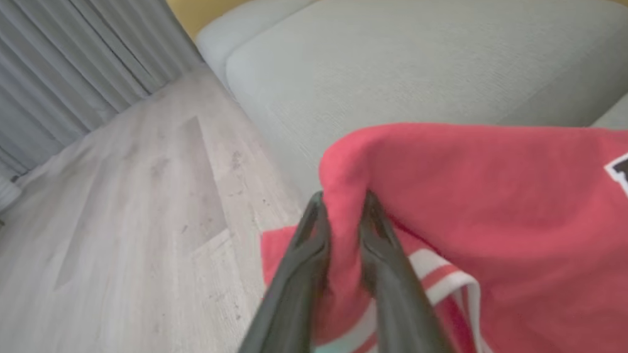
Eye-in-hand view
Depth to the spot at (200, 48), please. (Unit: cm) 190.7 cm
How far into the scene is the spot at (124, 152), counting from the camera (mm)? 2013 mm
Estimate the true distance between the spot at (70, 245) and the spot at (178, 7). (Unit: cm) 162.5 cm
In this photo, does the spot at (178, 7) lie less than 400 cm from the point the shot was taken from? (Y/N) Y
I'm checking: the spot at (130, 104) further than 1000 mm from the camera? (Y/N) Y
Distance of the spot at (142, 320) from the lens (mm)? 866 mm
